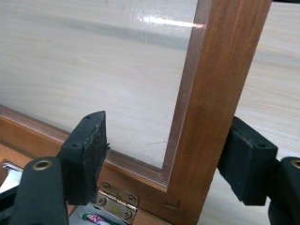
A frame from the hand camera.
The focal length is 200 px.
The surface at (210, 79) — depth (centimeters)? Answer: Maybe 6.8 centimeters.
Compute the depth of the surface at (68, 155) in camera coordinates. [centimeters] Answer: I'd say 7.0 centimeters.
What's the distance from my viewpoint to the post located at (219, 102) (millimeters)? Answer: Around 70 millimeters.
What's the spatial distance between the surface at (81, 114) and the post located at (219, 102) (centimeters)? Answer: Somewhere around 16.9 centimeters.
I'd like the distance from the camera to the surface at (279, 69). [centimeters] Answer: The depth is 22.0 centimeters.
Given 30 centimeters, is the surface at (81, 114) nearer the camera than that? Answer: yep
